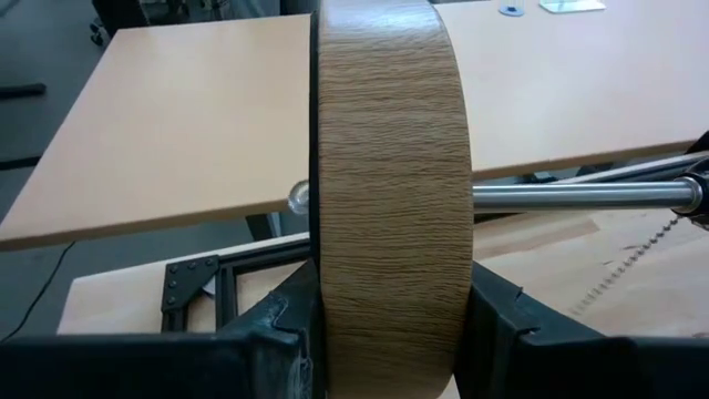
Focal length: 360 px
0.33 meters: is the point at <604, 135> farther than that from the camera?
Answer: yes
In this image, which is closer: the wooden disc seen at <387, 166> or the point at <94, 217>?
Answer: the wooden disc seen at <387, 166>
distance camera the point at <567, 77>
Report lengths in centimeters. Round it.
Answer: 79 centimeters
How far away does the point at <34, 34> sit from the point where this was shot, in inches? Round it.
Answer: 110 inches
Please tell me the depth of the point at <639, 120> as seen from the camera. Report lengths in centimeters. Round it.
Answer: 68 centimeters
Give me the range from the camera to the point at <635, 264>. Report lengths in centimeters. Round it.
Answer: 45 centimeters
